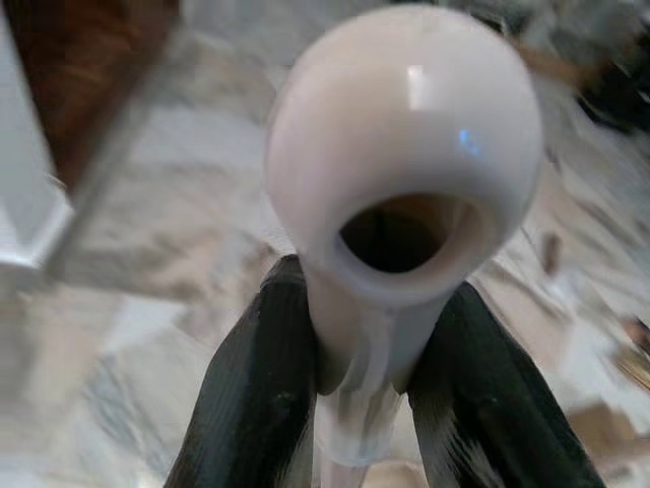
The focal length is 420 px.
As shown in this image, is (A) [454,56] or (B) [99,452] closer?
(A) [454,56]

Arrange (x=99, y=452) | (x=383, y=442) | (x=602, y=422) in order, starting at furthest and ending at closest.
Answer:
(x=602, y=422)
(x=99, y=452)
(x=383, y=442)

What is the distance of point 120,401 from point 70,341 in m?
0.158

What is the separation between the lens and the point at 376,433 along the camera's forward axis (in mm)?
101

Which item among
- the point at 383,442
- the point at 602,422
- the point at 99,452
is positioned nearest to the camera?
the point at 383,442

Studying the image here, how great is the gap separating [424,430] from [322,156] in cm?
4.9

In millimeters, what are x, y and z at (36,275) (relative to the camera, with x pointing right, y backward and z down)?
(-563, -793, 59)

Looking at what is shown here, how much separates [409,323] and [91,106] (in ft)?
3.372

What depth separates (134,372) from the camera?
78.9 cm

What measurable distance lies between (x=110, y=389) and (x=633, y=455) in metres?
1.022

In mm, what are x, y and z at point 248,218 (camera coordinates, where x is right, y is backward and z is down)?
(-206, -1070, -67)

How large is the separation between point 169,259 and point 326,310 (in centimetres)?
93.9

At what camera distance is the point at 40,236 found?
780 mm

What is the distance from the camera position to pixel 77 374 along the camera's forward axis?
0.768 meters

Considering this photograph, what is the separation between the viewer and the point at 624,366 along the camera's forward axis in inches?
43.93

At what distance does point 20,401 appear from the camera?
0.730 meters

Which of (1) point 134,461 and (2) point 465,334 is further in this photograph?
(1) point 134,461

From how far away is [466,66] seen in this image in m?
0.061

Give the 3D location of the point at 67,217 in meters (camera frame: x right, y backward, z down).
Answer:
(-0.524, -0.827, -0.054)

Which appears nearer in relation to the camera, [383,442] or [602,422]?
[383,442]

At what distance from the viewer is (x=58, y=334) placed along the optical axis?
796 millimetres

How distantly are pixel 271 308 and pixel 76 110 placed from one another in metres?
0.998

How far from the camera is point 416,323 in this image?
0.062 m
